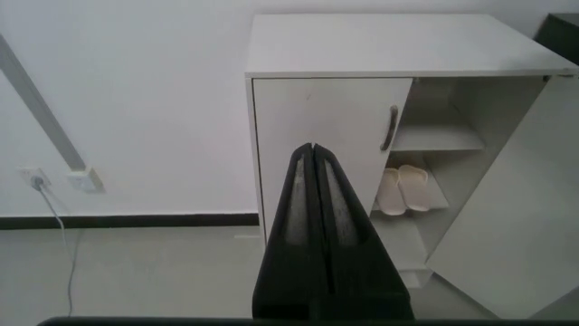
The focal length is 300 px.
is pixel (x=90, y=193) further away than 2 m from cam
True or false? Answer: False.
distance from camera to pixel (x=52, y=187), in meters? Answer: 0.892 m.
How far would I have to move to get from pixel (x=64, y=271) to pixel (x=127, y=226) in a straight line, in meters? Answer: 0.212 m.
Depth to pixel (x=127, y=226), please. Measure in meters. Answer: 1.012 m.
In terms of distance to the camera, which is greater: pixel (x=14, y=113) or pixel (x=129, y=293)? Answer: Pixel (x=129, y=293).
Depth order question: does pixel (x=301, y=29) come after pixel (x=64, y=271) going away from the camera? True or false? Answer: False.
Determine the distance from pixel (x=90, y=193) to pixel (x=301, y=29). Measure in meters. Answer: 0.816 m.
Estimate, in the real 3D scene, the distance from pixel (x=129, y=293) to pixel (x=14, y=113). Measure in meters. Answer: 0.567 m.
